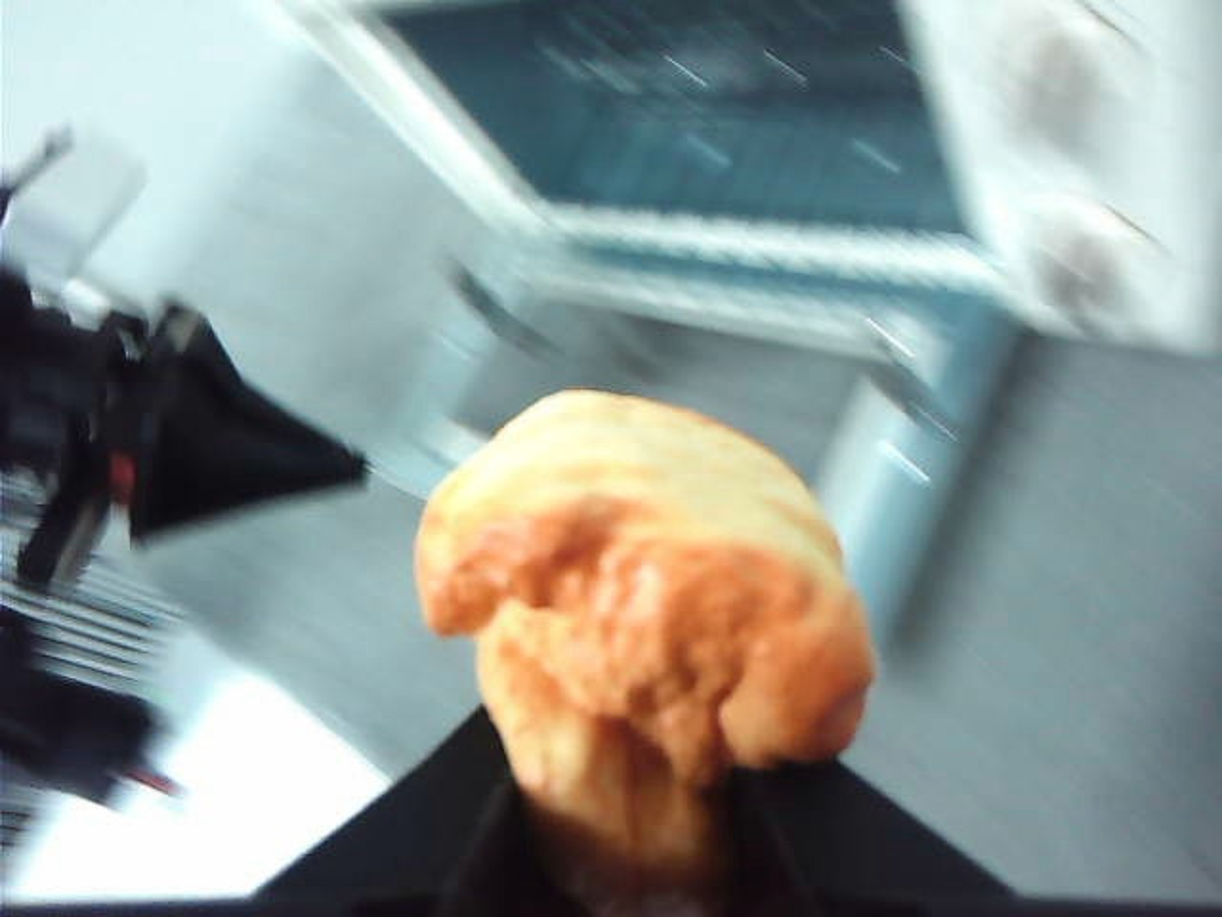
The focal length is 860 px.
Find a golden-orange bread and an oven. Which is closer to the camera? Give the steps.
Golden-orange bread: pixel (640, 575), depth ≈ 7.6 cm
Oven: pixel (1070, 155), depth ≈ 24.4 cm
Compare the depths: 7.6 < 24.4
Closer to the camera: golden-orange bread
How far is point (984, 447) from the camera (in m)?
0.35
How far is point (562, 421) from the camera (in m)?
0.09
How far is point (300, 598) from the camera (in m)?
0.52
